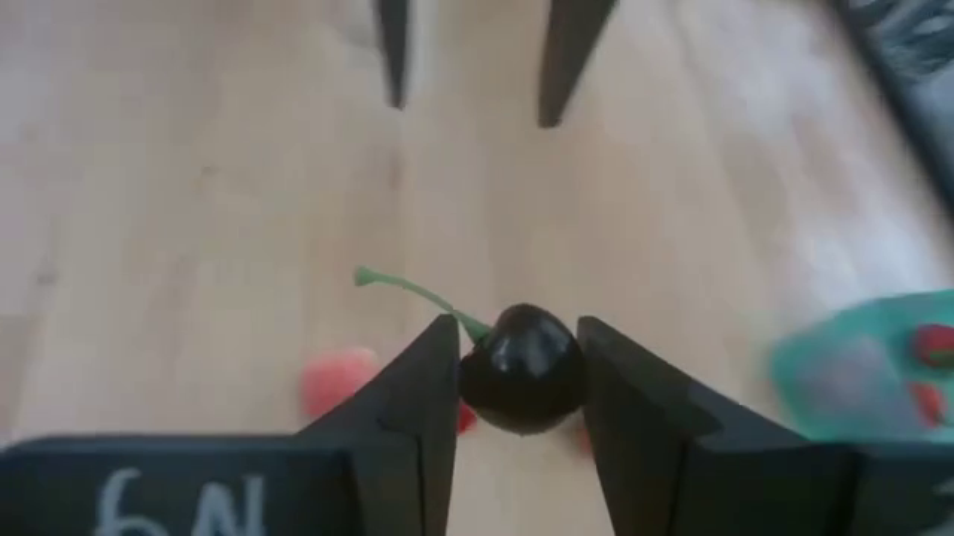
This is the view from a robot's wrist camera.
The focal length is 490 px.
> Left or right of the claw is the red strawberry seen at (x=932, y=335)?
Right
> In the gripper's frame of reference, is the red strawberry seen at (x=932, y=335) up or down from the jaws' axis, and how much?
Down by 10.1 cm
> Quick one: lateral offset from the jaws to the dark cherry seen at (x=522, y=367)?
Left by 0.2 cm
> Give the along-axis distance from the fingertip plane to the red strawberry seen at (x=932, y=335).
19.0 cm
